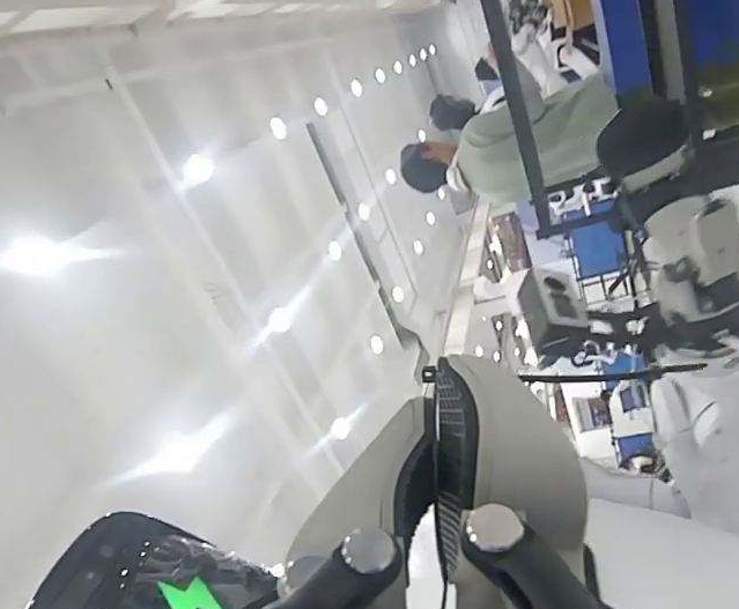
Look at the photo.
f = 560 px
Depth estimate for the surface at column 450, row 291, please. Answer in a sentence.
It's 7.6 meters away.
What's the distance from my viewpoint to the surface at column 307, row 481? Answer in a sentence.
The camera is 5.2 meters from the surface at column 307, row 481.
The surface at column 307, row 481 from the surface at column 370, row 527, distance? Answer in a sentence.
It's about 5.4 meters.
